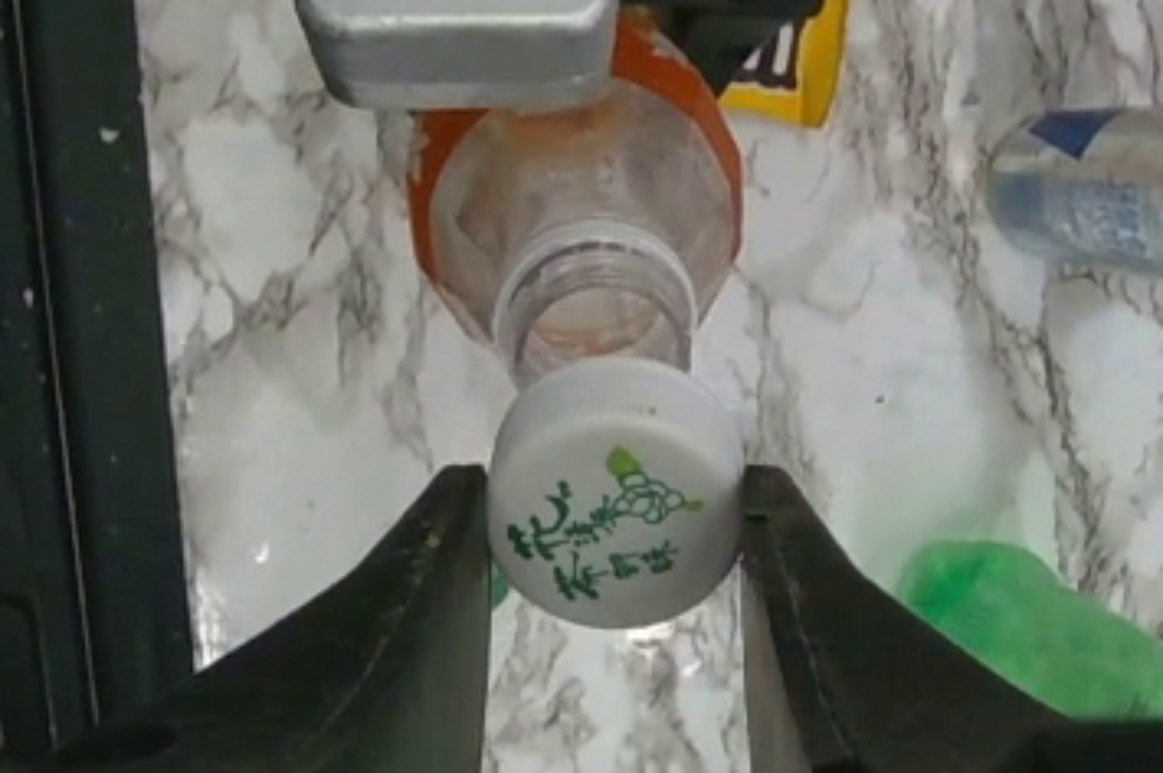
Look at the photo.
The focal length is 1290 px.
Edge to edge, how wide is the white cap located at (x=617, y=463)? Answer in a sentence.
A grasp on the white cap located at (x=617, y=463) requires a jaw opening of about 2.6 centimetres.
Pick the farther one: the white cap located at (x=617, y=463) or the green bottle located at (x=997, y=597). Answer in a sentence.
Of the pair the white cap located at (x=617, y=463) and the green bottle located at (x=997, y=597), the one farther out is the green bottle.
need distance the white cap located at (x=617, y=463) to the green bottle located at (x=997, y=597)
Answer in a sentence.
As the crow flies, the white cap located at (x=617, y=463) to the green bottle located at (x=997, y=597) is 31.7 centimetres.
